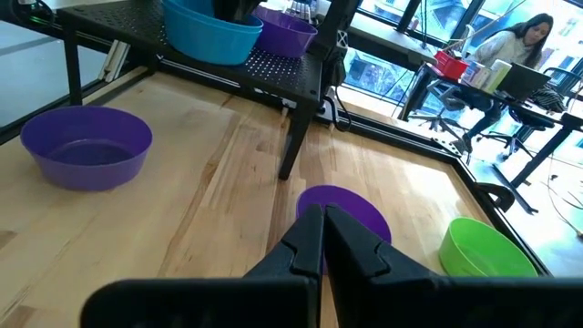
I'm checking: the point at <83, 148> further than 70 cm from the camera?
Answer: No.
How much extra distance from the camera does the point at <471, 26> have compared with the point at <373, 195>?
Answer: About 242.9 cm.
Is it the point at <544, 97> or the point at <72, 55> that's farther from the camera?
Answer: The point at <544, 97>.
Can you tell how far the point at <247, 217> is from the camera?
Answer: About 35.9 cm.
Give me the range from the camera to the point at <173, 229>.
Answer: About 31.2 cm.
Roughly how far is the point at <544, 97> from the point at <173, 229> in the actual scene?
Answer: About 328.4 cm.
